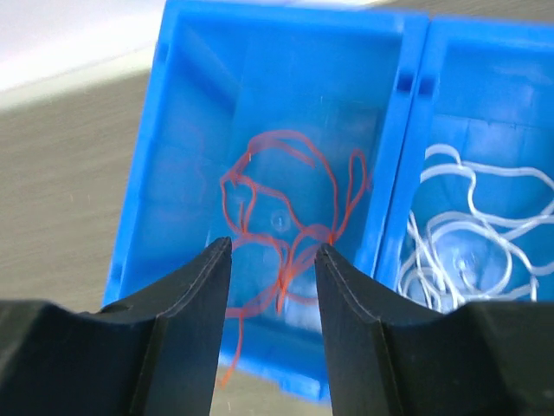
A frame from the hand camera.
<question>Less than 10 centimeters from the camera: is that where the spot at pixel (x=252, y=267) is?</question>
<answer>no</answer>
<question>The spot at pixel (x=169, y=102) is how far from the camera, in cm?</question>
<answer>Estimated at 21.6 centimeters.</answer>
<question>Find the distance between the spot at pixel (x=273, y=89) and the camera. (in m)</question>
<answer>Looks like 0.275 meters.</answer>
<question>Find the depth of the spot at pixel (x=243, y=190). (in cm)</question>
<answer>I'd say 29.9 centimeters.</answer>
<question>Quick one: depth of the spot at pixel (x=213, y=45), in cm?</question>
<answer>The spot at pixel (x=213, y=45) sits about 22.2 centimeters away.</answer>
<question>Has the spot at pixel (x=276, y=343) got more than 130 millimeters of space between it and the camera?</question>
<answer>yes</answer>
